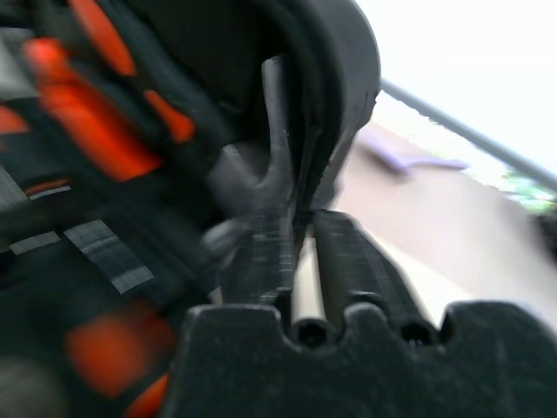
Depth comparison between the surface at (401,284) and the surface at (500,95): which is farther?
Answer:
surface at (500,95)
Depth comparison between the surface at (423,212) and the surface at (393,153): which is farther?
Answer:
surface at (393,153)
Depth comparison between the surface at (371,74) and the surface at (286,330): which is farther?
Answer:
surface at (371,74)
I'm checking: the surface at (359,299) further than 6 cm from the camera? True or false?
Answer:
True.
